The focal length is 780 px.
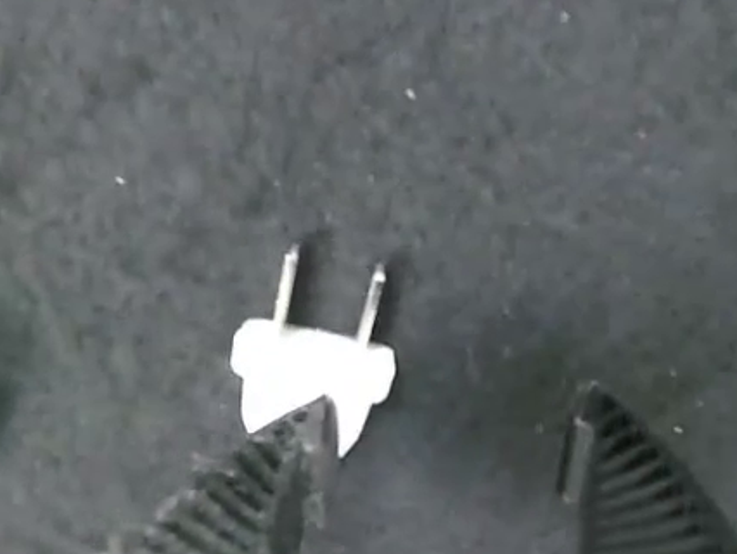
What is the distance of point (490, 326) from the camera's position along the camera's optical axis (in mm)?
122

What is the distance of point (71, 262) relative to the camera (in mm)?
120

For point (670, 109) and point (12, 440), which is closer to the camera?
point (670, 109)

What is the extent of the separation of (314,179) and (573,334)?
0.047 m

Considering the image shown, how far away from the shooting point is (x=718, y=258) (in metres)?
0.118

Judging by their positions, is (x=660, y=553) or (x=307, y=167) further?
(x=307, y=167)

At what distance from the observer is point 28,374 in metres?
0.127

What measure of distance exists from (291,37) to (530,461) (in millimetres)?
76

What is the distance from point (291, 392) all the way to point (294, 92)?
45mm

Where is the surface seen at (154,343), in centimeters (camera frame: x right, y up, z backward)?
(-3.4, -1.1, -12.4)

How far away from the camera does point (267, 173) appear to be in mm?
115

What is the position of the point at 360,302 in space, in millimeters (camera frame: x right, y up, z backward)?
(-1, -4, -121)

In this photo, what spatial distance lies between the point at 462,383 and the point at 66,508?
0.071m

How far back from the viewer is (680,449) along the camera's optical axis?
5.05 inches

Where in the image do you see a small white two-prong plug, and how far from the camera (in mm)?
[315,366], 122 mm

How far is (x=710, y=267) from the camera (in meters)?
0.118

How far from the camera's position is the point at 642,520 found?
0.097 m

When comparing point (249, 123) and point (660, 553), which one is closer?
point (660, 553)
